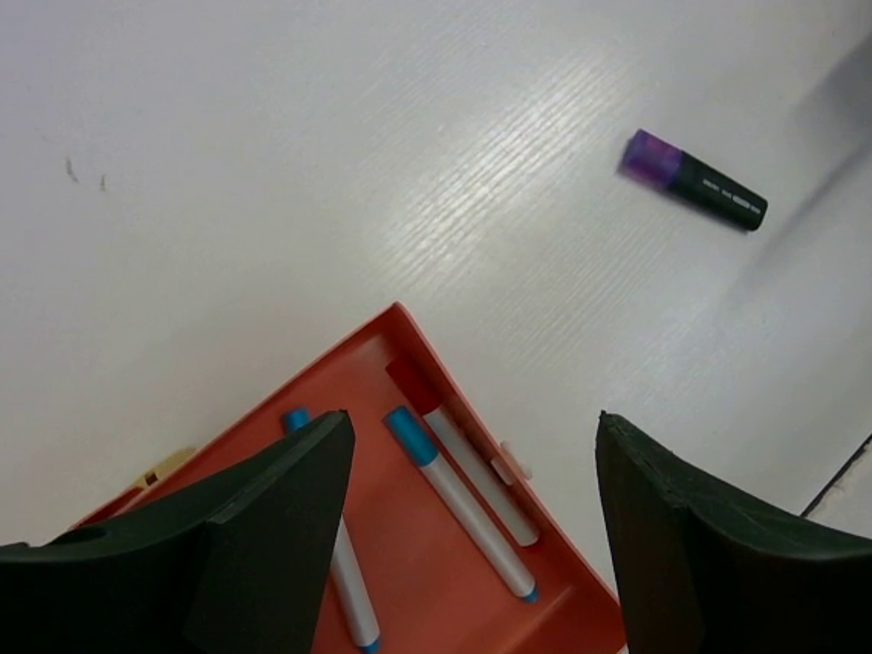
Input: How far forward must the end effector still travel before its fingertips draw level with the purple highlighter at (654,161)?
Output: 25.3 centimetres.
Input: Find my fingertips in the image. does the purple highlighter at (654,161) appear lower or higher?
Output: Higher.
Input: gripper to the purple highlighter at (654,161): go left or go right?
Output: Right.
